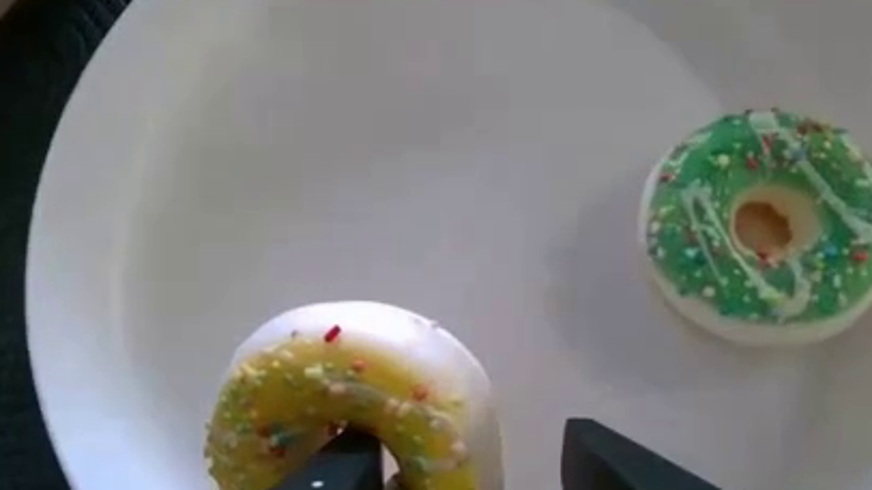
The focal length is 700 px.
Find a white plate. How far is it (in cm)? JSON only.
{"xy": [374, 117], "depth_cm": 17.4}
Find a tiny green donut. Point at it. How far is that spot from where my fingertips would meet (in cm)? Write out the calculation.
Where the fingertips would meet: at (484, 447), depth ~ 10.9 cm
Tiny green donut: at (772, 215), depth ~ 14.4 cm
Forward = object depth - fingertip depth = 14.4 - 10.9 = 3.5 cm
Right of the fingertips ~ 6.3 cm
Down from the fingertips ~ -4.2 cm
Total distance = sqrt(forward**2 + right**2 + down**2) = sqrt(3.5**2 + 6.3**2 + (-4.2)**2) = 8.3 cm
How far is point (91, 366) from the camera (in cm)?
15.7
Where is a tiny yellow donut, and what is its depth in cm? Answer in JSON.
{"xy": [342, 366], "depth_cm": 9.4}
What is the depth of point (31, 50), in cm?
19.6
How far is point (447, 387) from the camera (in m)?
0.10
